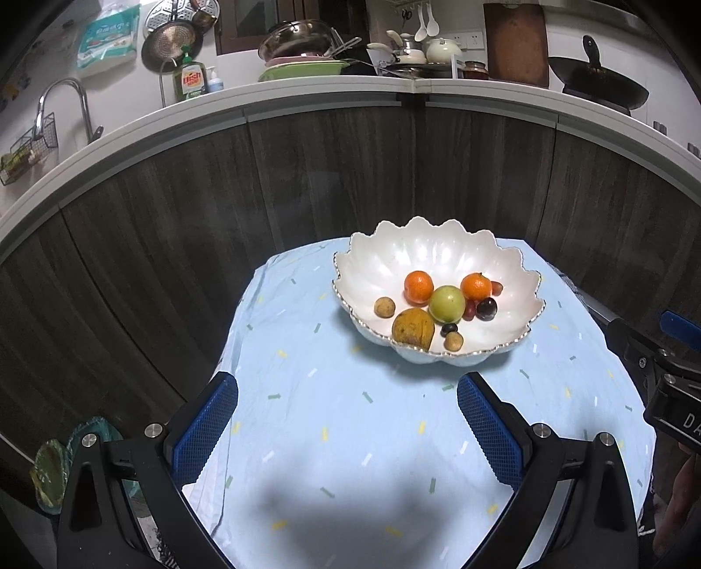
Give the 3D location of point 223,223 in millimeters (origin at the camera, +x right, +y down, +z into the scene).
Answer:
(-241, -145, 475)

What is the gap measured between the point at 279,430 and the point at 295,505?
82mm

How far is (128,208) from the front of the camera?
34.0 centimetres

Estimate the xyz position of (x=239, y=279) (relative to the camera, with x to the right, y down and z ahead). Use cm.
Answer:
(-23.5, -4.0, 56.1)

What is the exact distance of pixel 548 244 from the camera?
17.76 inches

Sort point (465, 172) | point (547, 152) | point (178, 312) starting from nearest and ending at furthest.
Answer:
point (547, 152), point (178, 312), point (465, 172)

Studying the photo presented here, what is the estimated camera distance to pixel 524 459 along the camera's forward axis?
5.4 cm

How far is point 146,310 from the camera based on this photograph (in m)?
0.45

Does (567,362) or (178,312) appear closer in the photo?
(567,362)

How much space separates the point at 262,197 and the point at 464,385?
510 millimetres

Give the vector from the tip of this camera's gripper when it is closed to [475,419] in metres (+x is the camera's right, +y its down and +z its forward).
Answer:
(0.050, 0.013, -0.042)

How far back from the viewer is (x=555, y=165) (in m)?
0.35

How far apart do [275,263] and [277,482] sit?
364 millimetres

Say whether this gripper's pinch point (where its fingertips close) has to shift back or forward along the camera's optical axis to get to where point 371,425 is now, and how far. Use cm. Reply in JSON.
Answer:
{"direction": "forward", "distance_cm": 11.7}

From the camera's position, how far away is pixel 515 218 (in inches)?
19.61

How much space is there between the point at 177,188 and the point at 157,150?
86 millimetres

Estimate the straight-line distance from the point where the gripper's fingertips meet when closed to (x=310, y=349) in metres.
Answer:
0.20

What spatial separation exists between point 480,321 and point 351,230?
43.5cm

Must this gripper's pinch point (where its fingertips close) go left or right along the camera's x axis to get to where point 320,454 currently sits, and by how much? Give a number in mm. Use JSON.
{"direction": "left", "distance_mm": 25}

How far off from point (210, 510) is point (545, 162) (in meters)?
0.73

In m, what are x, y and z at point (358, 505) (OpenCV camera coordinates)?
(0.010, 0.181, 0.184)

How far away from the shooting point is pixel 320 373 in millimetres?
299

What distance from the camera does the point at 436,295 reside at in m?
0.32

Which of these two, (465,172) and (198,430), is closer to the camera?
(198,430)

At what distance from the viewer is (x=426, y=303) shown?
361 millimetres

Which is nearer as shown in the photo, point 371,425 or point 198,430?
point 198,430

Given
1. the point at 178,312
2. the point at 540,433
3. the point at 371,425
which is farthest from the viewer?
the point at 178,312
